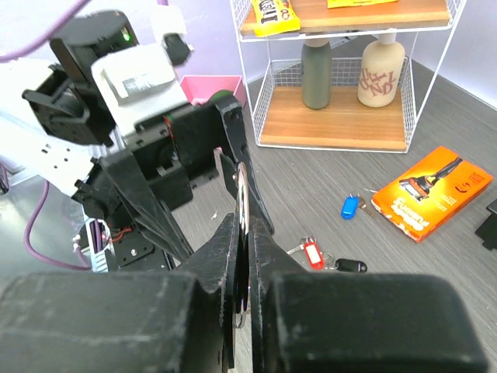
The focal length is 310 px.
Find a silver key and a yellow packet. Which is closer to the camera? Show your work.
Silver key: pixel (363, 206), depth ≈ 53.4 cm
Yellow packet: pixel (276, 17), depth ≈ 43.0 cm
Compare the depths: 43.0 < 53.4
Closer to the camera: yellow packet
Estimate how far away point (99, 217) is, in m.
0.52
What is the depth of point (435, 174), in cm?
52.3
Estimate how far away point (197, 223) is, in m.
0.57
